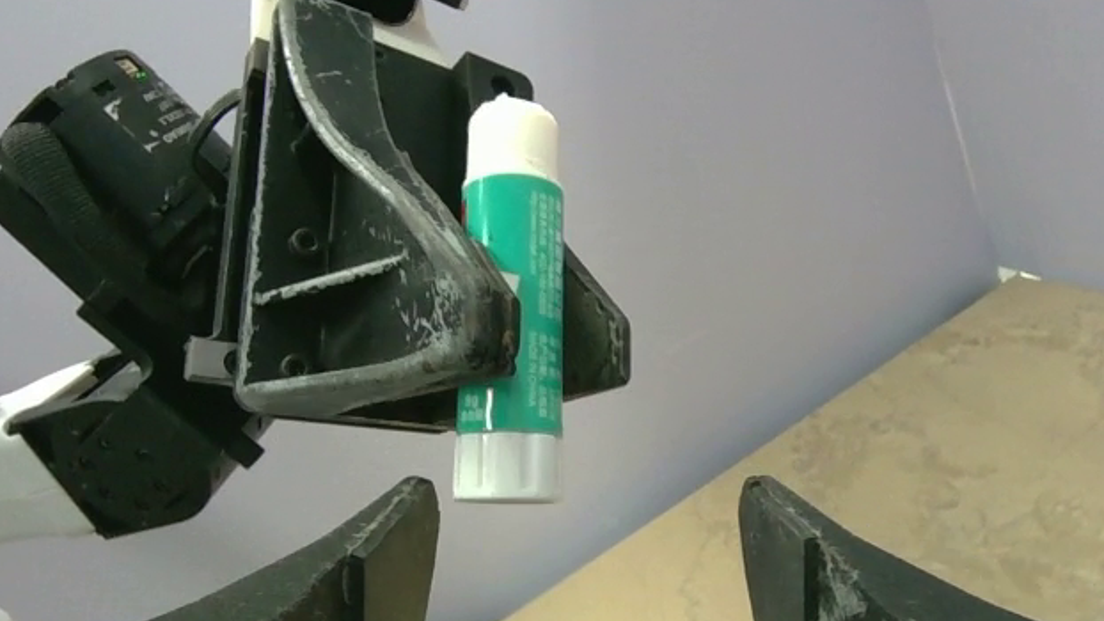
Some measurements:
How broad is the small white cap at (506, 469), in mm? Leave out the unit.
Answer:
12
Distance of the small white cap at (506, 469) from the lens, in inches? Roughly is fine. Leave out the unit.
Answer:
5
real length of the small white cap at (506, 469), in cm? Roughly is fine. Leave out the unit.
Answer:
2
